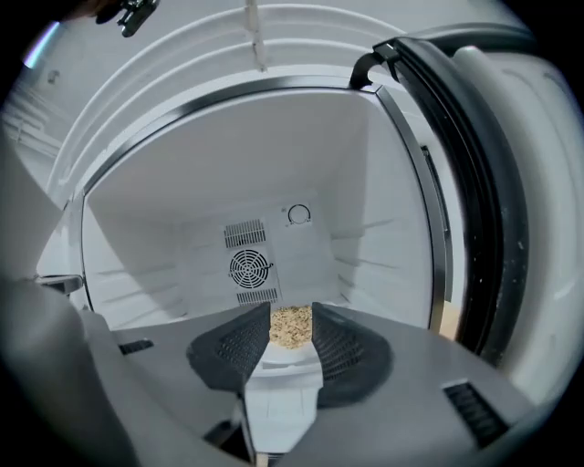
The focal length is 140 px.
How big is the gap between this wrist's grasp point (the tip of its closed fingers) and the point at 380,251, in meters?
0.102

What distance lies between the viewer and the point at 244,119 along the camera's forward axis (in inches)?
3.55

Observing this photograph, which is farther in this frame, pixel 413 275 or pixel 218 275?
pixel 218 275

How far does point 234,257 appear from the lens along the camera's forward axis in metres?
0.277

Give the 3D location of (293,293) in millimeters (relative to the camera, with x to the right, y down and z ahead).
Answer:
(4, 120, 276)

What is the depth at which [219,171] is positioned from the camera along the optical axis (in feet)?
0.488

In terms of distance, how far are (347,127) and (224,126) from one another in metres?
0.109

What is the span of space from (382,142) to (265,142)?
10.6 centimetres

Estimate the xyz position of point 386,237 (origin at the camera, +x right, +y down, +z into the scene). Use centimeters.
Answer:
(8.5, 0.2, 10.9)

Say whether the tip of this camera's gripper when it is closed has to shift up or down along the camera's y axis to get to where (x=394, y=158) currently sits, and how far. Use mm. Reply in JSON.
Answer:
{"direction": "up", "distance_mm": 111}

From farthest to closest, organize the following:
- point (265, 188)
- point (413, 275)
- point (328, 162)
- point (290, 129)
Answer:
point (265, 188), point (328, 162), point (290, 129), point (413, 275)

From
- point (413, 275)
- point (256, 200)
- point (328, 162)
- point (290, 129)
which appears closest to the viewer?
point (413, 275)

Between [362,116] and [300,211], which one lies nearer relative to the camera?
[362,116]

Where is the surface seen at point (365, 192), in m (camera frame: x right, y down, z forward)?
(0.074, -0.043, 0.126)

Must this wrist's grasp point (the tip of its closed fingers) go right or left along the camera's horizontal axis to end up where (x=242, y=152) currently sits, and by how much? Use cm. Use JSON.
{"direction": "left", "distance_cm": 4.5}

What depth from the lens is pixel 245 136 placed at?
0.352 feet

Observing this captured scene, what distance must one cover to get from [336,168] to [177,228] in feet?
1.160

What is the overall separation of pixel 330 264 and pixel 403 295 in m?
0.181

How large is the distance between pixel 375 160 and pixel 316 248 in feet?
0.665

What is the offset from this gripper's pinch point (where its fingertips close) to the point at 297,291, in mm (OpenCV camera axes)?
(18, 63, 170)

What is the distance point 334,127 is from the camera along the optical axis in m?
0.107

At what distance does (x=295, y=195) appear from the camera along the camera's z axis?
0.901ft

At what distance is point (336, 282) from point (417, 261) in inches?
7.91

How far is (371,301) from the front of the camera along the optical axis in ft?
0.473

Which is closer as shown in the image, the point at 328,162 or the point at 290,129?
the point at 290,129

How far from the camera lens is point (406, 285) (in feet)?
0.299

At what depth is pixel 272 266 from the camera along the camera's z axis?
0.911ft
